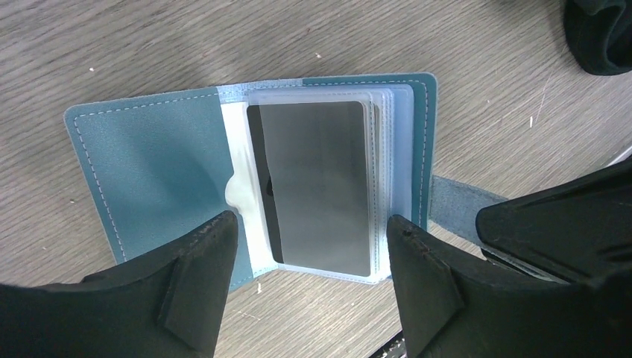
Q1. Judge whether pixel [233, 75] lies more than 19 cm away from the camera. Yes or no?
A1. no

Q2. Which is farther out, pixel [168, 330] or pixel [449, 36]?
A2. pixel [449, 36]

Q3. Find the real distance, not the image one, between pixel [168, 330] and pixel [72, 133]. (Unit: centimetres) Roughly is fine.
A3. 8 cm

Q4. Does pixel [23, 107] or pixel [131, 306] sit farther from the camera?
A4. pixel [23, 107]

